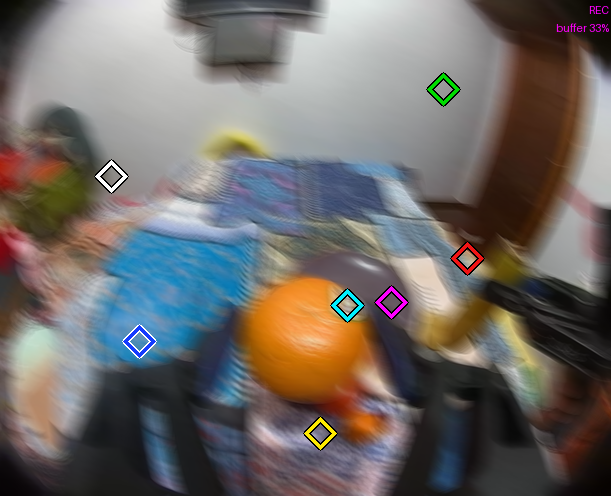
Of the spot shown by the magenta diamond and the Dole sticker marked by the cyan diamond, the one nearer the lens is the Dole sticker marked by the cyan diamond.
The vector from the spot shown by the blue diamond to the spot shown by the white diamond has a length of 140.1 centimetres.
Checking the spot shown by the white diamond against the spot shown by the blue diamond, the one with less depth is the spot shown by the blue diamond.
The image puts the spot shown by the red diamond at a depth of 43.3 centimetres.
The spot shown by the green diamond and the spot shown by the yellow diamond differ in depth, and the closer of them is the spot shown by the yellow diamond.
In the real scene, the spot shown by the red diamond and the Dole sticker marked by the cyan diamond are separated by 47.1 centimetres, point to point.
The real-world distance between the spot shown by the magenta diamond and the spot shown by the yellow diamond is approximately 21.1 centimetres.
